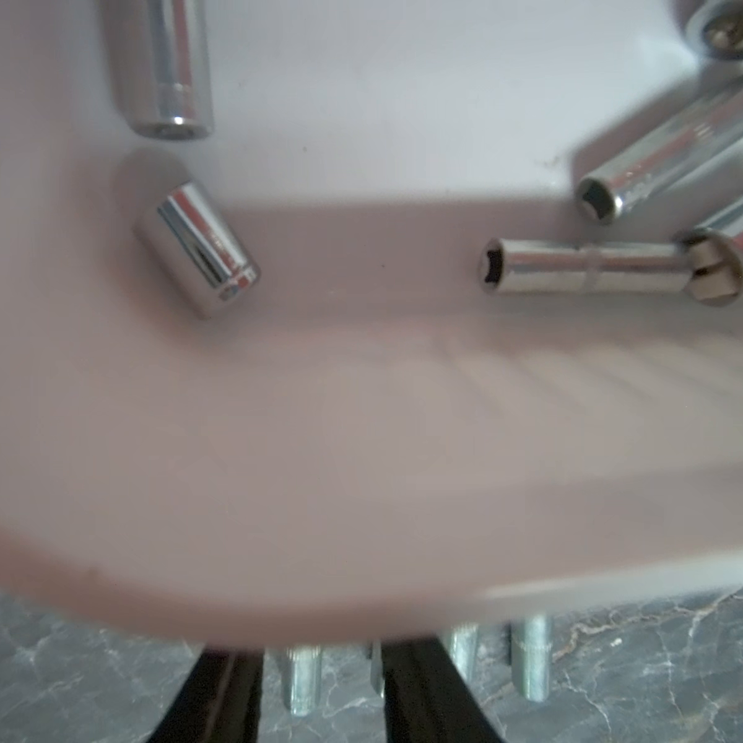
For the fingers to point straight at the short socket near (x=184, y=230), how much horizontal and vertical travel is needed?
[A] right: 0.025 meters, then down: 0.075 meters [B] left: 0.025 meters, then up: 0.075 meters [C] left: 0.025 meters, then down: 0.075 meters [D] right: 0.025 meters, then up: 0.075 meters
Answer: B
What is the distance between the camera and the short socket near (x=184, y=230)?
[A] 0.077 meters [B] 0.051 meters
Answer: A
